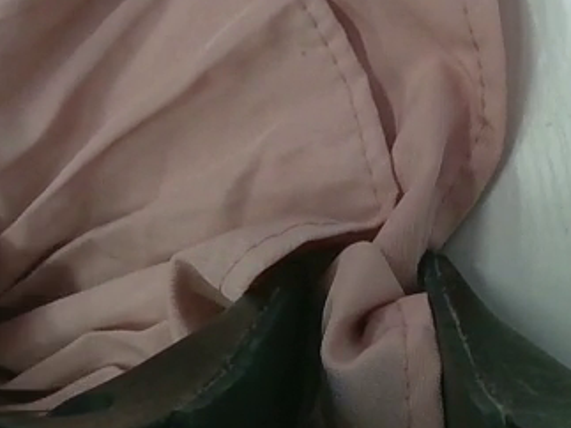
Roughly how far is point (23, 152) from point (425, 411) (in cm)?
11.6

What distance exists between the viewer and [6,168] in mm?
176

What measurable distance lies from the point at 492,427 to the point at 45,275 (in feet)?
0.457

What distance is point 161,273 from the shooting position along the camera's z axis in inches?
6.26

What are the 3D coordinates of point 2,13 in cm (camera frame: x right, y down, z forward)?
(-6.3, -4.5, 16.5)

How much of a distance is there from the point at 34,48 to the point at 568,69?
0.391ft

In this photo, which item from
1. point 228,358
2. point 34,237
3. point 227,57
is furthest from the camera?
point 34,237

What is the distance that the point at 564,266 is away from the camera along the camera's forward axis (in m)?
0.123

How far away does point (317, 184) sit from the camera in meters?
0.139

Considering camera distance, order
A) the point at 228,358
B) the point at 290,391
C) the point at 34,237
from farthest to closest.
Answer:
the point at 34,237, the point at 290,391, the point at 228,358

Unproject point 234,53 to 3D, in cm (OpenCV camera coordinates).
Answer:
(-1.0, -3.3, 14.6)

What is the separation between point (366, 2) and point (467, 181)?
0.041 metres

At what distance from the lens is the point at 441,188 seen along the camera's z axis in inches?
5.10

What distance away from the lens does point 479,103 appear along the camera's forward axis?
129 millimetres

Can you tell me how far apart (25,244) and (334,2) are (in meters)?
0.096

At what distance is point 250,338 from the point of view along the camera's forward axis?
101mm

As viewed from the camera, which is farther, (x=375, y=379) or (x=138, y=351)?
(x=138, y=351)

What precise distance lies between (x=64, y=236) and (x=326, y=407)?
87 mm

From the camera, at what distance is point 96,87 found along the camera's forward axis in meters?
0.168

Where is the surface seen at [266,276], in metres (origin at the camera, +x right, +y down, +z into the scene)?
(-0.003, 0.011, 0.131)

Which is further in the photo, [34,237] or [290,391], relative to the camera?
[34,237]

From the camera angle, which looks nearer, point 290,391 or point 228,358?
point 228,358

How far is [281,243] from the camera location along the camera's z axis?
0.135 metres
